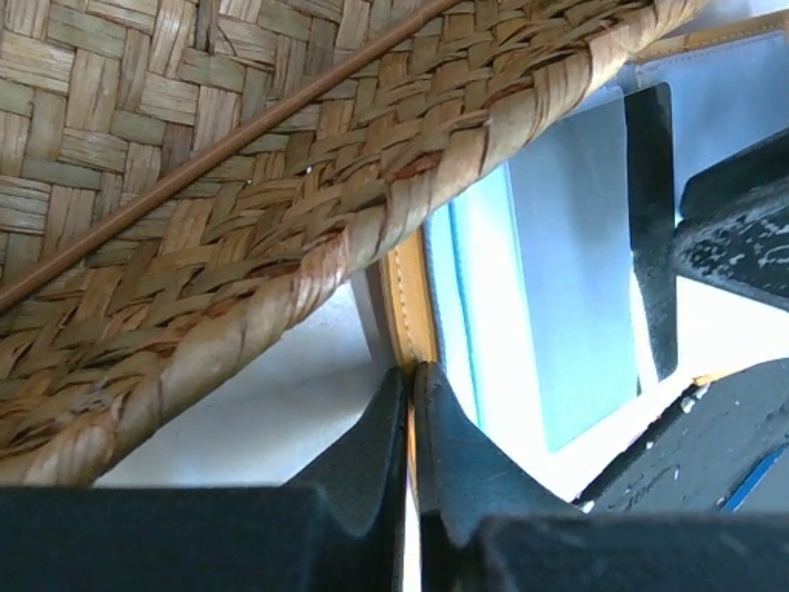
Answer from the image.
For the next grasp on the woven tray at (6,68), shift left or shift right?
Left
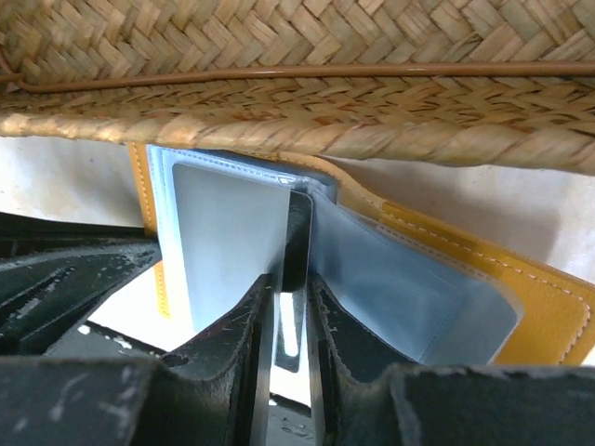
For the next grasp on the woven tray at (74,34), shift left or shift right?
Left
